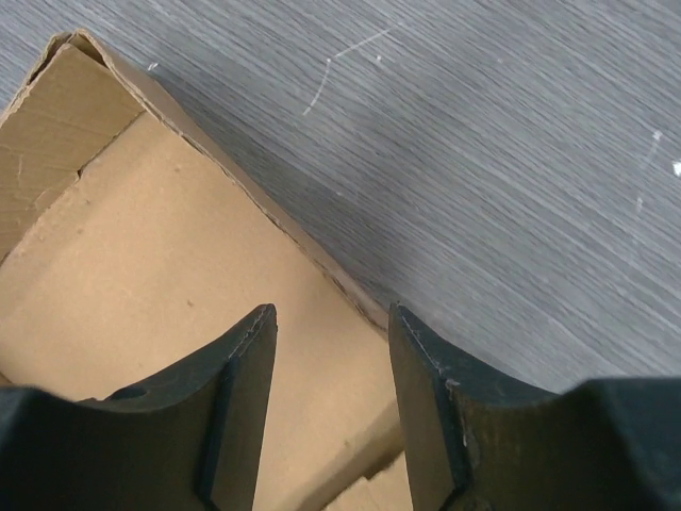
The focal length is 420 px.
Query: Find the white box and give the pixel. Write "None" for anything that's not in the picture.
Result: None
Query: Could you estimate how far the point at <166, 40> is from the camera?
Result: 204 mm
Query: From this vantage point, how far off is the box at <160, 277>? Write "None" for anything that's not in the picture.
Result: 220 mm
